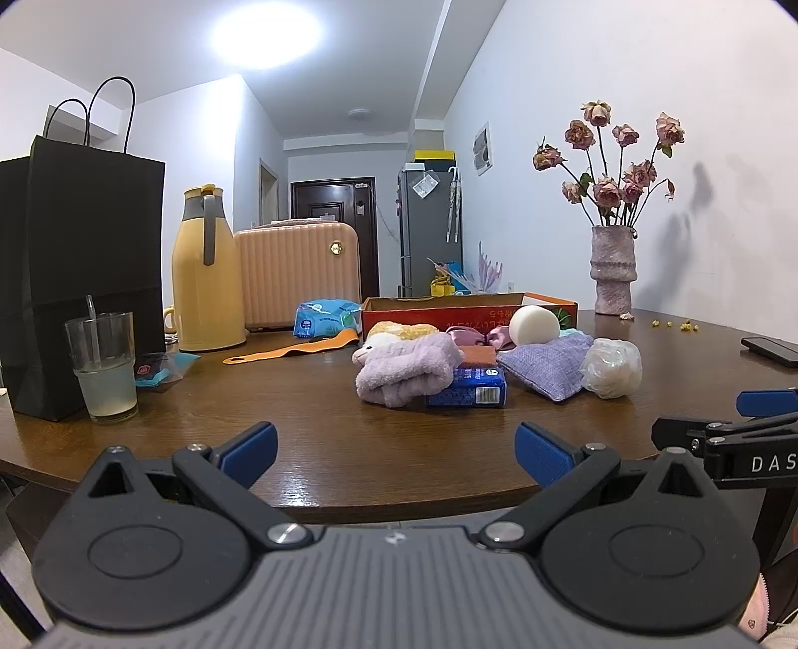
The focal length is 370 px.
which direction in depth does the peach case near 299,275 travel to get to the purple fabric pouch: farther from the camera or closer to it? -> closer
From the camera's view, to reach the red cardboard box near 469,308, which way must the yellow thermos travel horizontally? -> right
depth check: moving the yellow thermos to the blue tissue pack, does it go closer to the camera or farther from it? -> closer
Does the red cardboard box near 469,308 have to move farther from or closer to the camera to get to the blue tissue pack? -> closer
Answer up or down. In the frame, which way is the blue tissue pack from the yellow thermos? -> down
So to get the lilac fluffy cloth near 407,372 to the red cardboard box near 469,308, are we moving it closer to the camera or farther from the camera? -> farther
